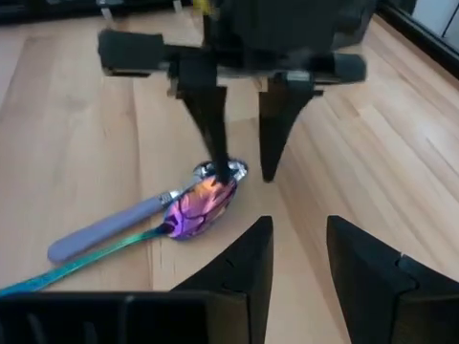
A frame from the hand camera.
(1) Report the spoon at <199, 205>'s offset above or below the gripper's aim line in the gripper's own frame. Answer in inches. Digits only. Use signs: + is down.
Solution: 1.9
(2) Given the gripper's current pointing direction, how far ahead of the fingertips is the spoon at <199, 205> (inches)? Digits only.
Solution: 4.4
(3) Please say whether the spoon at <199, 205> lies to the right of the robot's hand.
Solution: no
